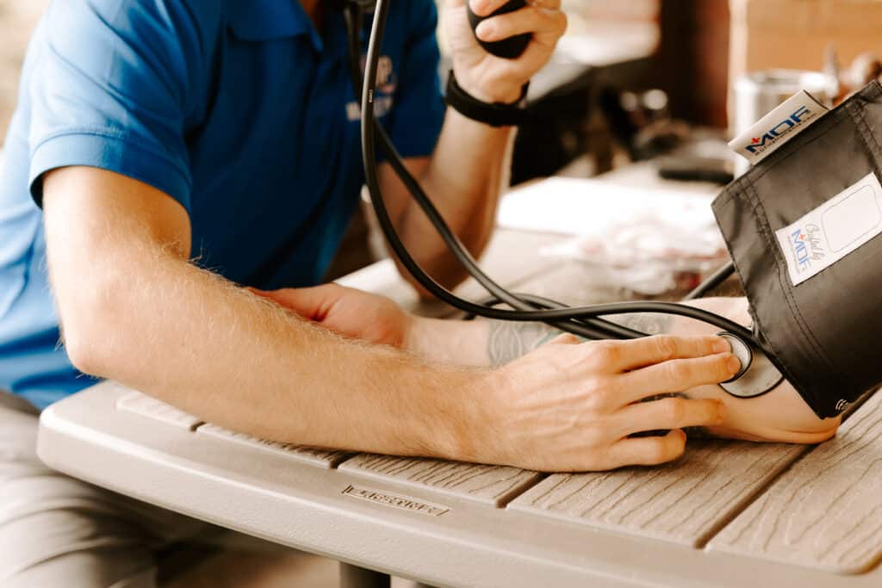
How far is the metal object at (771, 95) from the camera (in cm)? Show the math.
Edges: (734, 164), (838, 83)
Actual span ≈ 11.6 cm
Span in the image = √((838 − 734)² + (164 − 83)²) = 132 px
Focal length ≈ 1960 px
Distance from the camera = focal length × actual span / span in the image = 1960 × 11.6 / 132 = 172.2 cm
